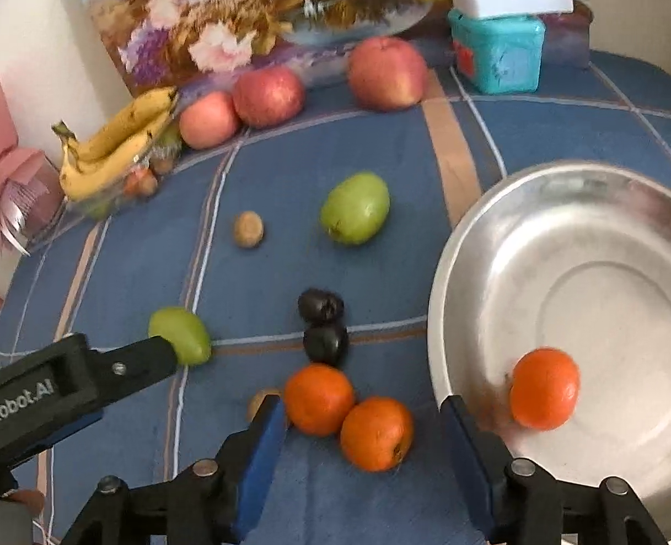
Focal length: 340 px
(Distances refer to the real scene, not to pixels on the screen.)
From the spot at pixel (x=103, y=338), how far is the spot at pixel (x=336, y=25)? No need to be exact. -> 39 centimetres
What depth would a depth sensor at the camera report for the steel bowl near (x=472, y=246)? No need to be exact. -> 17 centimetres
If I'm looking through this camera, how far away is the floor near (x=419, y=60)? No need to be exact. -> Floor not visible
